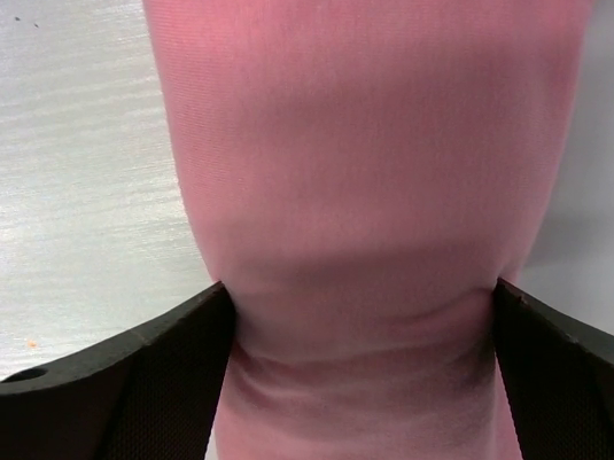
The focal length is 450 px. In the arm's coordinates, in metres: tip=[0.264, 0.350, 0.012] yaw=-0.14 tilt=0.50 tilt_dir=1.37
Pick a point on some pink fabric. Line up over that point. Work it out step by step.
Pink fabric: pixel (368, 107)
Spot straight below the gripper: (359, 292)
Offset right in the picture ≈ 0.002 m
Offset up in the picture ≈ 0.062 m
Picture right, in the arm's axes = (cos(yaw), sin(yaw)) = (cos(-0.14), sin(-0.14)) = (0.990, -0.140)
Picture up, in the arm's axes = (-sin(yaw), cos(yaw)) = (0.140, 0.990)
Move = offset right × picture right + offset up × picture up = 0.002 × (0.990, -0.140) + 0.062 × (0.140, 0.990) = (0.011, 0.061) m
Target = tip + move = (0.264, 0.350) + (0.011, 0.061) = (0.275, 0.411) m
Distance to move = √(0.011² + 0.061²) = 0.062 m
Lined up before the move (within 0.02 m)? 0.062 ≥ 0.02, so no
